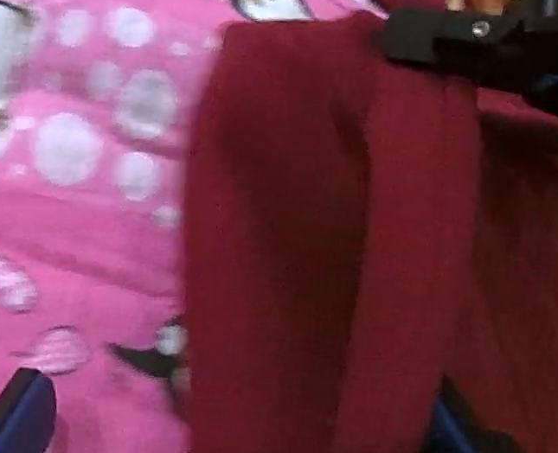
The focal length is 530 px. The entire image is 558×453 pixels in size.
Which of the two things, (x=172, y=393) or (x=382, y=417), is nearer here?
(x=382, y=417)

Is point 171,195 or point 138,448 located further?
point 171,195

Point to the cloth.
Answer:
[338,336]

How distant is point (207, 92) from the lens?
0.498 feet

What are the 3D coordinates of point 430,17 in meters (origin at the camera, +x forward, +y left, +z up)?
(0.139, -0.044, 0.059)

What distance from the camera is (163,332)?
143mm

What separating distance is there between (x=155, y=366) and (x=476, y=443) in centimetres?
8.8

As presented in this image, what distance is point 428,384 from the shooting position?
9.8 cm

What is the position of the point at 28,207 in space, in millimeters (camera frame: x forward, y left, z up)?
(135, 69, 5)

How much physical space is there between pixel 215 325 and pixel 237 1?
0.391 ft

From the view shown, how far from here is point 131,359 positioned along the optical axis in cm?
13.7

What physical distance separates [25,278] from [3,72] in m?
0.063

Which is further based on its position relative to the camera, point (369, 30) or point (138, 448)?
point (369, 30)

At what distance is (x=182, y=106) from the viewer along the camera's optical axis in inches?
6.17

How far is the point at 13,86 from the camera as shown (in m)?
0.140

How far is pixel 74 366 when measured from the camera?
128mm

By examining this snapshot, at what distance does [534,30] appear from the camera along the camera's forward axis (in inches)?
4.23

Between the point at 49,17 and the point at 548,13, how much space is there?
5.44 inches
